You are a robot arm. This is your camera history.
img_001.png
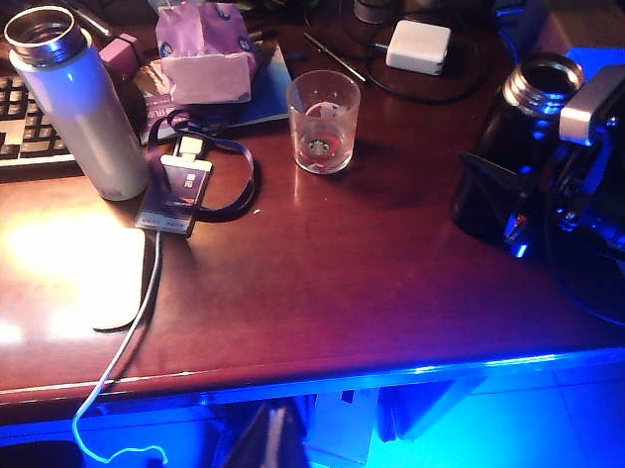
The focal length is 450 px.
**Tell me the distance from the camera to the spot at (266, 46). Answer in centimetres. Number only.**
64.5

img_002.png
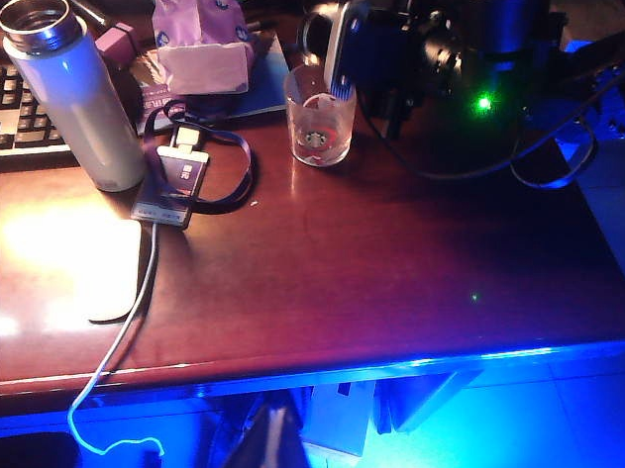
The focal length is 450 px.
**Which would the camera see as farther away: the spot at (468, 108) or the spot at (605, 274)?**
spot at (605, 274)

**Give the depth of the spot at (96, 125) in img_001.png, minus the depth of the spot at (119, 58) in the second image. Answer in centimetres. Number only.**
-17.9

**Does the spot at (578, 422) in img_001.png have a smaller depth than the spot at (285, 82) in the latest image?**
no

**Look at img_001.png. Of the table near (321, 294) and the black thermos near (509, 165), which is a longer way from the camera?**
table

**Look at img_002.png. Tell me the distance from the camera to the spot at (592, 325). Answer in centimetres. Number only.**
43.1

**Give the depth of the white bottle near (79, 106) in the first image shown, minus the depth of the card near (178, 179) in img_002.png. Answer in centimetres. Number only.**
-11.5

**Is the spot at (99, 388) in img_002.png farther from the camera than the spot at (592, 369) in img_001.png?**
no

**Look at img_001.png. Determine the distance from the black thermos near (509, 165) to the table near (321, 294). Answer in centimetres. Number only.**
21.3

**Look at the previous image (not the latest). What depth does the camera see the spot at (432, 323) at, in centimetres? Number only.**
43.6

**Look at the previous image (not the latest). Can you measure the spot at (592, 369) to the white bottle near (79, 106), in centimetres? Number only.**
144.8

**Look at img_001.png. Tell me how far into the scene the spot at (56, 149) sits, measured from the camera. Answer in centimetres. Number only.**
53.5

